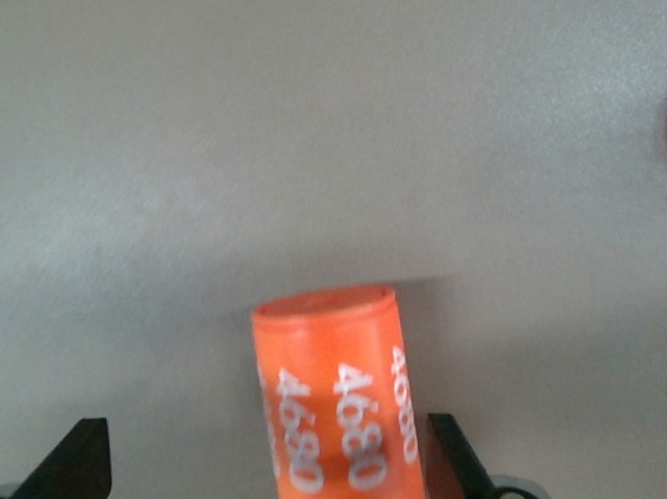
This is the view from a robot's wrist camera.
Q: How far away from the viewer does the surface at (349, 44) sit in millimeters?
A: Roughly 181 mm
Q: distance from camera to the surface at (40, 43) in millimeters?
A: Roughly 195 mm
Q: What distance separates the surface at (444, 380) from the camera in millimeters?
A: Roughly 190 mm
Q: how far away is the surface at (342, 31) from the camera in this shot
In millimeters, please.
A: Roughly 181 mm
Q: Say how far the surface at (40, 43) is from the surface at (194, 498). In millimeters, please.
A: Roughly 185 mm
Q: The surface at (444, 380) is how far from the surface at (349, 44) in millimeters?
A: Roughly 121 mm
